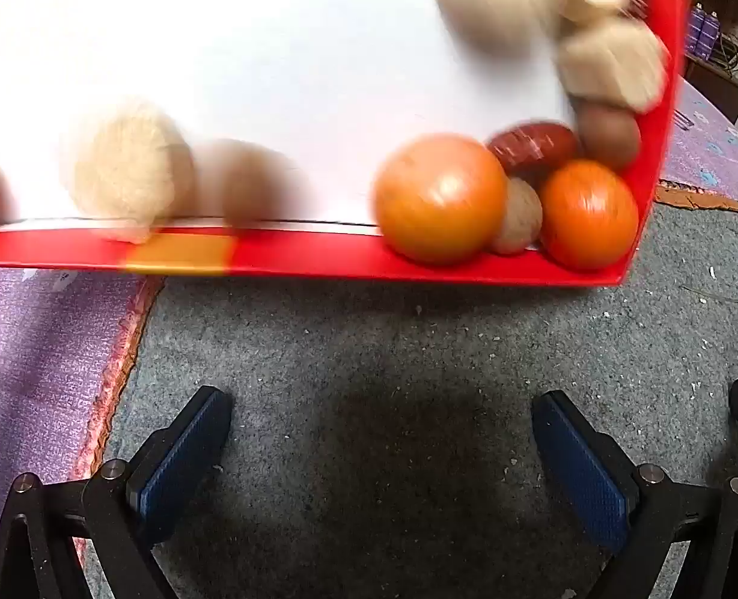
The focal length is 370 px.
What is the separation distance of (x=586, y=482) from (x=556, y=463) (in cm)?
1.8

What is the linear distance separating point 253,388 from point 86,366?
8.5 centimetres

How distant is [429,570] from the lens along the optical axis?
82 millimetres

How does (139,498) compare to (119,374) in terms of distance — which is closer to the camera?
(139,498)

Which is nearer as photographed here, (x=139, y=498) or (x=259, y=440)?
(x=139, y=498)

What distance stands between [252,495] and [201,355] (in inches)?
2.09

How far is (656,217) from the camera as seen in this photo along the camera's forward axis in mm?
157

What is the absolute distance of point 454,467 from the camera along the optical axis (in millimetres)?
100

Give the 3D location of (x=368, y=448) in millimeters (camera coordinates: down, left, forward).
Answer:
(44, 0, 104)

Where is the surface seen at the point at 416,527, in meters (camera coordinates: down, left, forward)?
(0.065, -0.013, 0.090)

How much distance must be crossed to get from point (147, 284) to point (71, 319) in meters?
0.05

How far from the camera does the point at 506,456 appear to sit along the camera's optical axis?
101 millimetres

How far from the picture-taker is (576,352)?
0.393ft

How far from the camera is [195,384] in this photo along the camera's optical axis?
0.12 meters

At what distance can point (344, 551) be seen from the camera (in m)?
0.09

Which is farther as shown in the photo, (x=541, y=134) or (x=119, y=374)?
(x=119, y=374)

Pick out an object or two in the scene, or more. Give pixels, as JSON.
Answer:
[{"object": "red box", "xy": [278, 261]}]

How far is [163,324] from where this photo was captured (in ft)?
0.42
